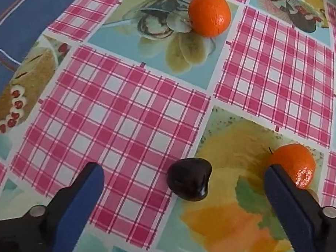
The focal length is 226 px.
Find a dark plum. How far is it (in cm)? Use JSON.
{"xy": [189, 178], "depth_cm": 13.1}
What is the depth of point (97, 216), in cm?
13.1
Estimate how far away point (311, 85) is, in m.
0.199
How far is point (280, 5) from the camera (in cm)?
24.1
